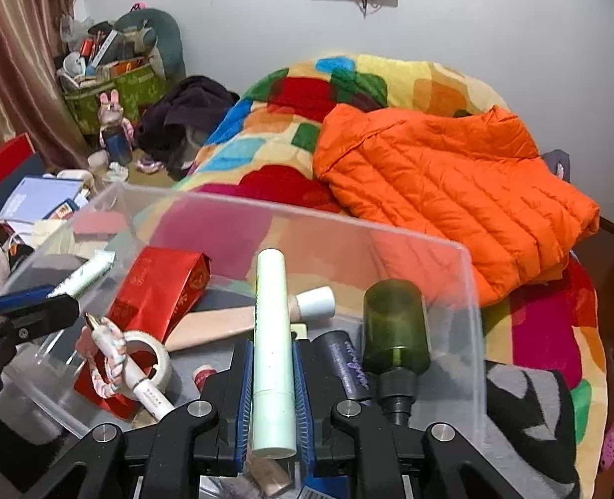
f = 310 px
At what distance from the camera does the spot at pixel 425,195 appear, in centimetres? around 38.9 cm
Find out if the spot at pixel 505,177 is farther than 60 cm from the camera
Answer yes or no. no
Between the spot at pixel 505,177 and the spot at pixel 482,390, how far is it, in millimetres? around 402 mm
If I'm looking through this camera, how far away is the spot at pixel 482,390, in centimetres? around 10.1 cm
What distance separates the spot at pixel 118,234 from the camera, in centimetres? around 21.7 cm
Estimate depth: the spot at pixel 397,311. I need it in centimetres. around 17.2 cm
